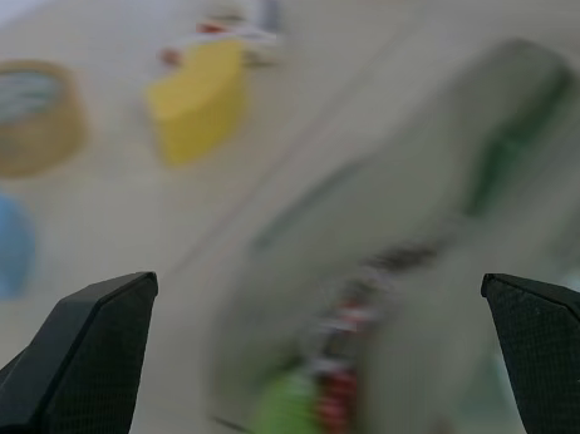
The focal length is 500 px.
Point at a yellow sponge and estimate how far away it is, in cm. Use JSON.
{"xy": [196, 105], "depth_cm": 38.6}
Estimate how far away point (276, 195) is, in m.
0.385
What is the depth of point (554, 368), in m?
0.079
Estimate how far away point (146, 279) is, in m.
0.096
